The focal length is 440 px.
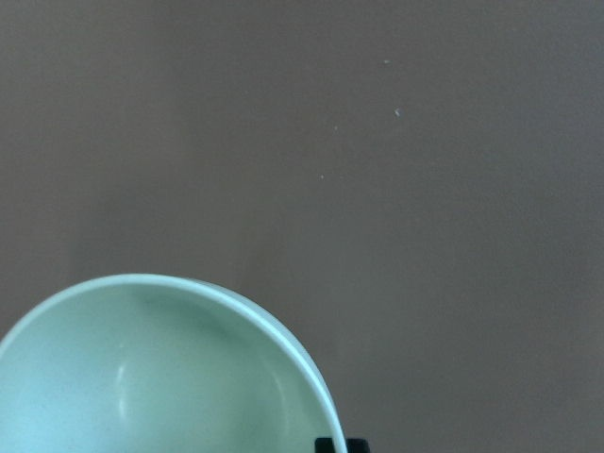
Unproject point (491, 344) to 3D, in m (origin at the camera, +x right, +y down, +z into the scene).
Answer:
(0.083, 0.053, 0.191)

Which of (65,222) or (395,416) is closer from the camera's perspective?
(395,416)

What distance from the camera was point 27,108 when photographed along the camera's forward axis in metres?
0.25

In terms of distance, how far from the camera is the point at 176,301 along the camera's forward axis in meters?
0.19

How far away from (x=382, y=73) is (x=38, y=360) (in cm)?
18.6

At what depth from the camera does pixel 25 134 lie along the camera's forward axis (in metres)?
0.25

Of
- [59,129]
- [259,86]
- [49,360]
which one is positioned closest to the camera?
[49,360]

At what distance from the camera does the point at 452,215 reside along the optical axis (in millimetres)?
189

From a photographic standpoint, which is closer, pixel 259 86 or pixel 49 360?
pixel 49 360

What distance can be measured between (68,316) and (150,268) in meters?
0.07

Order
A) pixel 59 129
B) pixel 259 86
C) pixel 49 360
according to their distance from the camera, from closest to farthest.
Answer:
pixel 49 360, pixel 259 86, pixel 59 129

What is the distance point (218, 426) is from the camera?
0.19 meters

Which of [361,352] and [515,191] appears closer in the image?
[515,191]

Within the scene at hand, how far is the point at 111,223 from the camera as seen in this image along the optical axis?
24.0cm

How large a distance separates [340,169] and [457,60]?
6.7 cm

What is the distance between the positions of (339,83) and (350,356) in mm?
128

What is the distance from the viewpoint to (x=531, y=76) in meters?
0.17

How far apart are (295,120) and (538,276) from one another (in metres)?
0.13

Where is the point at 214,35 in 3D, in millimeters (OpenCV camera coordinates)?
(-42, -91, 210)

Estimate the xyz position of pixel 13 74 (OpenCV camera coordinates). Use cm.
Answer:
(-16.4, -8.6, 24.6)

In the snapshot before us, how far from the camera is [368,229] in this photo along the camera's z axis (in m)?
0.20

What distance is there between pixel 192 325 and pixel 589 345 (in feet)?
0.55

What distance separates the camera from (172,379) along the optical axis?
0.627ft
